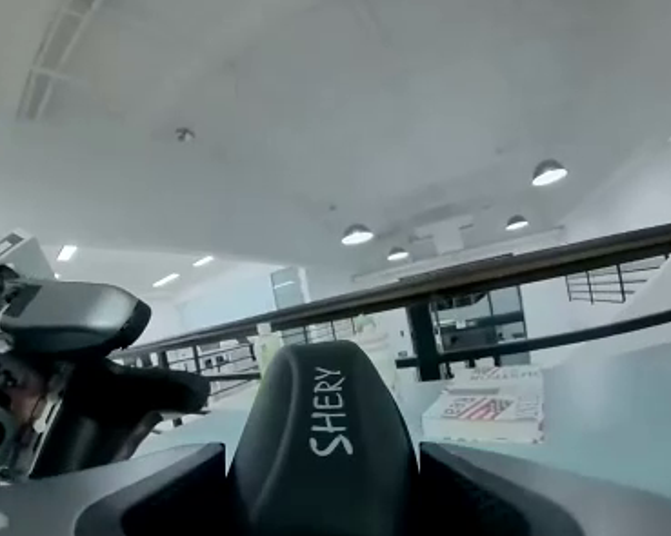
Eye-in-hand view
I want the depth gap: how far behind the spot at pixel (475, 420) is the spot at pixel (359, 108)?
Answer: ~3.08 m
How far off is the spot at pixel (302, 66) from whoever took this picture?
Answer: ~2.69 m
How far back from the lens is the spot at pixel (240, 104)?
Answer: ~2.95 m
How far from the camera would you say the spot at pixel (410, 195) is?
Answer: ~5.59 m
